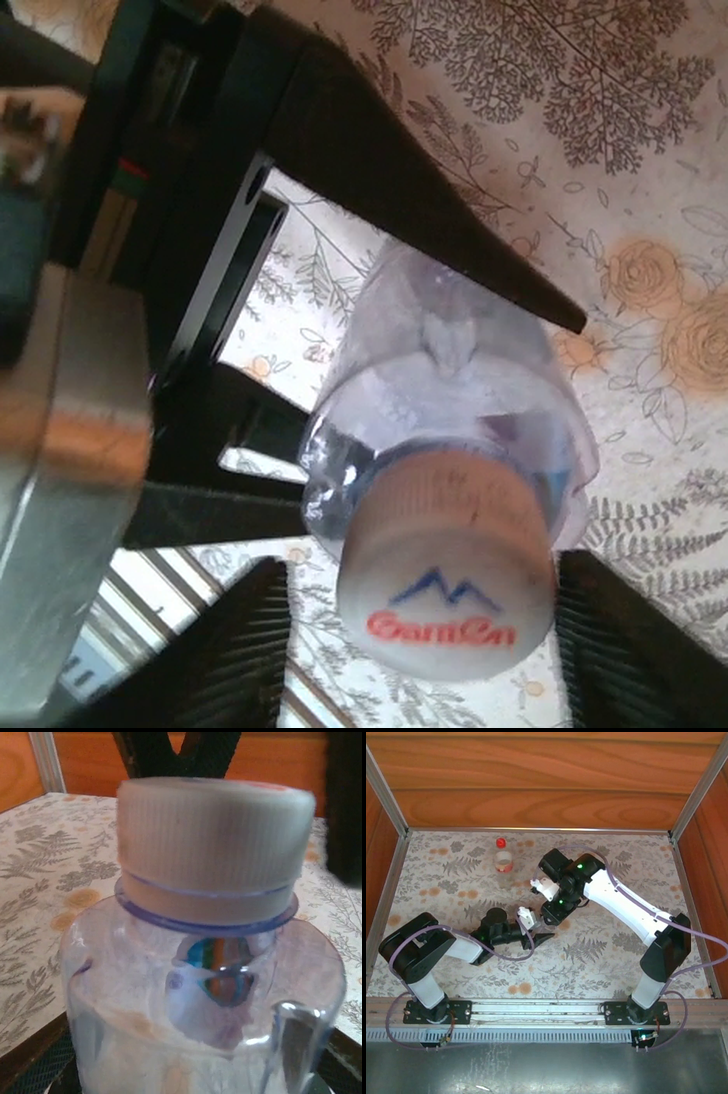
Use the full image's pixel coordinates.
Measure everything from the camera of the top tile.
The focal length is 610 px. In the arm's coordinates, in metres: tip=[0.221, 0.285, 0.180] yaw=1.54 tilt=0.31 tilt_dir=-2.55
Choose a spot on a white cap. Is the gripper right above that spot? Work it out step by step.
White cap: pixel (450, 588)
Where the gripper would land: (425, 581)
Error right in the image ≈ 0.005 m
Error up in the image ≈ 0.004 m
Image right, in the arm's axes = (cos(yaw), sin(yaw)) = (cos(1.54), sin(1.54)) = (0.031, 1.000)
Image up, in the arm's axes = (-sin(yaw), cos(yaw)) = (-1.000, 0.031)
Move = error right × image right + error up × image up = 0.005 × (0.031, 1.000) + 0.004 × (-1.000, 0.031) = (-0.004, 0.005) m
Target = tip + move = (0.221, 0.285) + (-0.004, 0.005) = (0.217, 0.290) m
Length of the move = √((-0.004)² + 0.005²) = 0.006 m
Lined up (within 0.02 m)? 0.006 < 0.02, so yes
